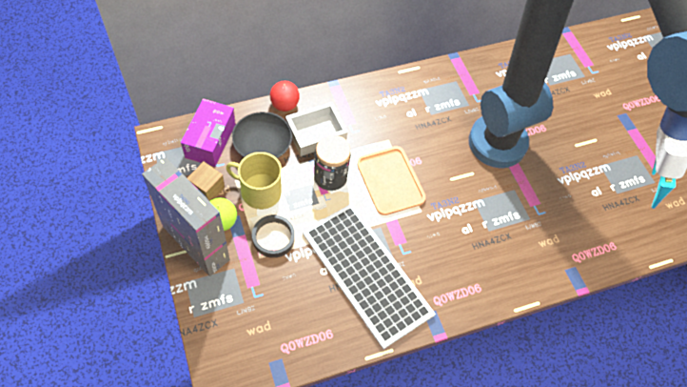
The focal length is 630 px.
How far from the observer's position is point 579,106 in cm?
159.7

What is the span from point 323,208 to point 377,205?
12.0 centimetres

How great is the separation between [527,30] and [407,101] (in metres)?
0.419

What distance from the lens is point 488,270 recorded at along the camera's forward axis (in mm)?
1359

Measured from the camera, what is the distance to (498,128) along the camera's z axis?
1382mm

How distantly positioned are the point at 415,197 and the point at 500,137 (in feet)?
0.770

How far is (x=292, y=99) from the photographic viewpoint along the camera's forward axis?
1.481 meters

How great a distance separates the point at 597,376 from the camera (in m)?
2.183

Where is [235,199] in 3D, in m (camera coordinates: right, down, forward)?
(-0.240, 0.014, 1.398)

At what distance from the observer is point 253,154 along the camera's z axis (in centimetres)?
135.4

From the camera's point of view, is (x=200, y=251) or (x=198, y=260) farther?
(x=198, y=260)

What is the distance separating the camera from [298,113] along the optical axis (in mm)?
1479

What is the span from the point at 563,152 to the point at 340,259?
616mm

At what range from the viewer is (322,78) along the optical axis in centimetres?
200.2

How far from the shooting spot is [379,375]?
83.85 inches

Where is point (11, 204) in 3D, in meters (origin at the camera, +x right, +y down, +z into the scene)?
(-1.244, 0.041, 2.339)

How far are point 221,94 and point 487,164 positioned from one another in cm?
85.2

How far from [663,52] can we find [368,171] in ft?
2.313

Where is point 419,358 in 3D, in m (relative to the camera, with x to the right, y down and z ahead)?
(0.259, 0.565, 2.167)
